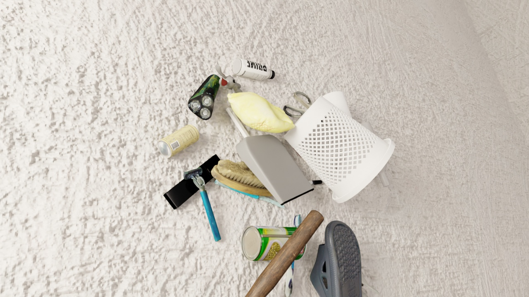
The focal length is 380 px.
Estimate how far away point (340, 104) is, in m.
1.05
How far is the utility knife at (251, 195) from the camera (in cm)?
80.6
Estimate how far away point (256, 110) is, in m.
0.82
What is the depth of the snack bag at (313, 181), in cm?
97.9
